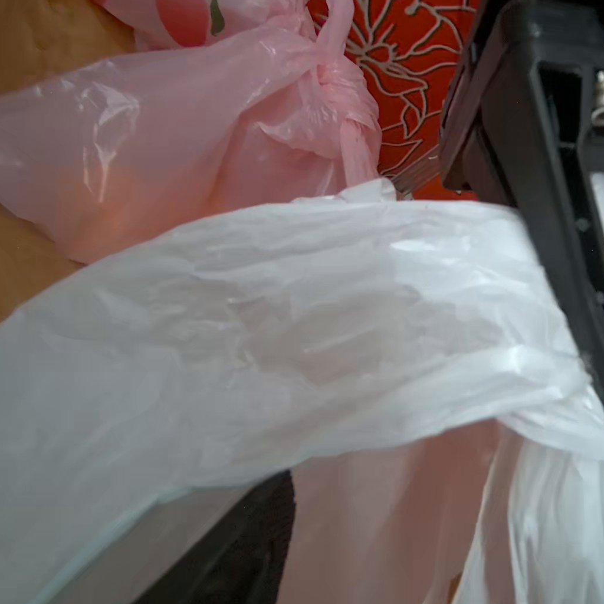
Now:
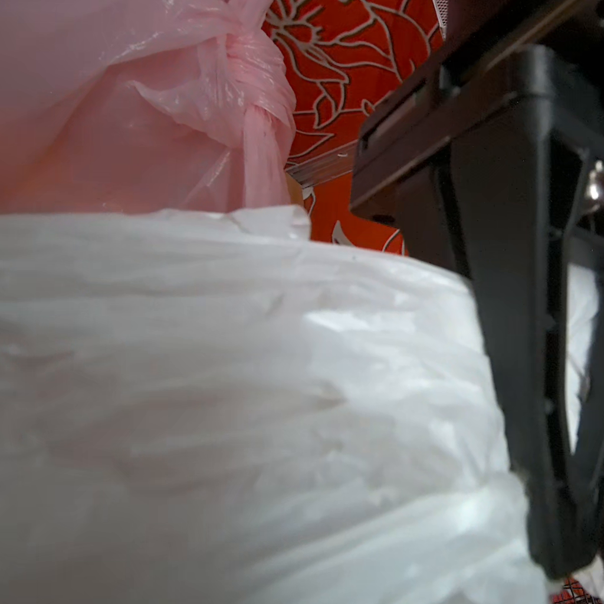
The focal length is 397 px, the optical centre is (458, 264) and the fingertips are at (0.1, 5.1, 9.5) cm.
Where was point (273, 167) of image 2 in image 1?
[367, 167]
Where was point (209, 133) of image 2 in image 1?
[316, 151]
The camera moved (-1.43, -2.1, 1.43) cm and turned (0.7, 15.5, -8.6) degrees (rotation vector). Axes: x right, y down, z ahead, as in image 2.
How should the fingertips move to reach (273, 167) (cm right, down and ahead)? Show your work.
In image 1: (367, 167)
Lens distortion: small
Corrected for the turn = (367, 167) rotated by (-0.7, -15.5, 8.6) degrees = (262, 140)
Parallax in y = 140 - 167 = -27 px
Pixels from centre = 140 - 264 = -124 px
Depth = (focal length * move down - pixels from centre * move ahead) / parallax = (397 * (-2.1) - (-124) * 1.43) / (-27) = (-833.7 - (-177.32)) / (-27) = -656.38 / (-27) = 24.3 cm
Right of the camera ~ -11.3 cm
Down from the camera ~ -5.5 cm
From the fingertips = (right, down, depth) - fingertips = (-11.3, -5.5, 24.3) - (0.1, 5.1, 9.5) = (-11.4, -10.6, 14.8) cm
If I closed now, would that point be between the fingertips? no
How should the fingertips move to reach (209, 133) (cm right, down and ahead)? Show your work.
In image 1: (316, 151)
Lens distortion: small
Corrected for the turn = (316, 151) rotated by (-0.7, -15.5, 8.6) degrees = (202, 109)
Parallax in y = 109 - 133 = -24 px
Pixels from centre = 109 - 264 = -155 px
Depth = (focal length * move down - pixels from centre * move ahead) / parallax = (397 * (-2.1) - (-155) * 1.43) / (-24) = (-833.7 - (-221.65)) / (-24) = -612.05 / (-24) = 25.5 cm
Right of the camera ~ -16.0 cm
Down from the camera ~ -7.8 cm
From the fingertips = (right, down, depth) - fingertips = (-16.0, -7.8, 25.5) - (0.1, 5.1, 9.5) = (-16.1, -12.9, 16.0) cm
If I closed now, would that point be between the fingertips? no
